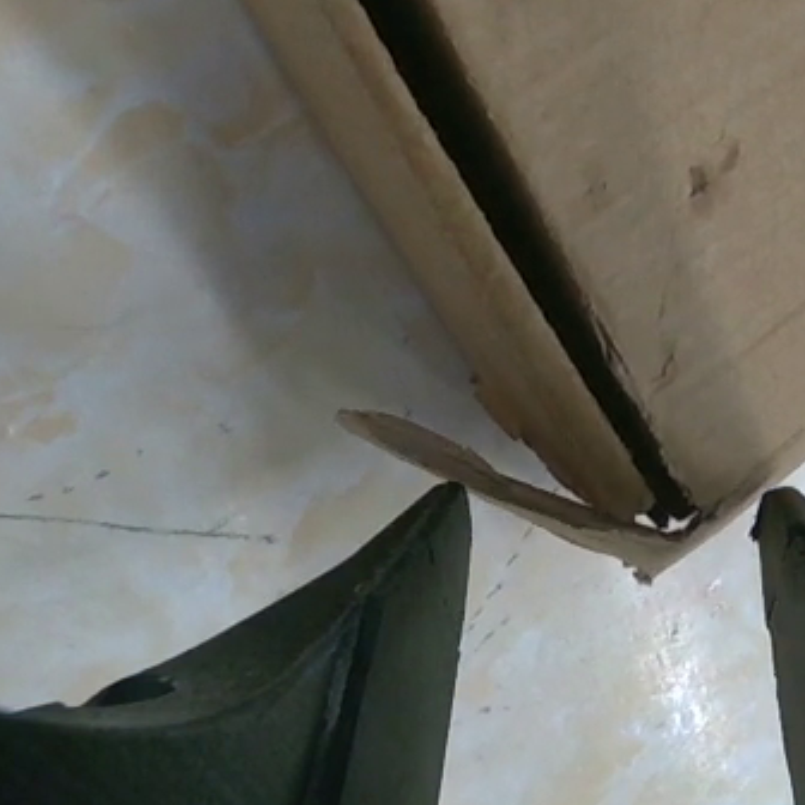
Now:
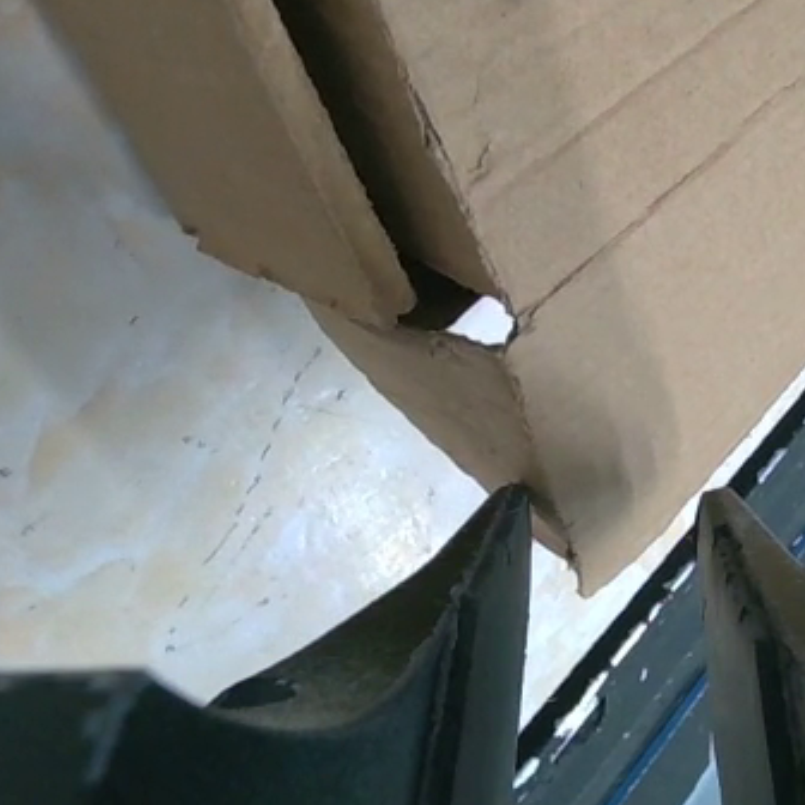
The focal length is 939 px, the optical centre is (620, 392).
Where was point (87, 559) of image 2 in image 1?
hidden
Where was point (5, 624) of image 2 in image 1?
hidden
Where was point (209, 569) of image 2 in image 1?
hidden
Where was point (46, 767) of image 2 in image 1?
on the gripper
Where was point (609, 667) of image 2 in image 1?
out of view
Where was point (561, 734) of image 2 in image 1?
out of view
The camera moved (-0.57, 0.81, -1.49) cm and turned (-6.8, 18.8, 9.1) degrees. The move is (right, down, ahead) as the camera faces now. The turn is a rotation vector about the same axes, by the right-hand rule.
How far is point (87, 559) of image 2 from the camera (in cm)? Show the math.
In image 1: hidden, so can't triangulate
Depth ≈ 16.8 cm
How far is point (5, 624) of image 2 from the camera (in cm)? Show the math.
In image 1: hidden, so can't triangulate
Depth ≈ 16.0 cm
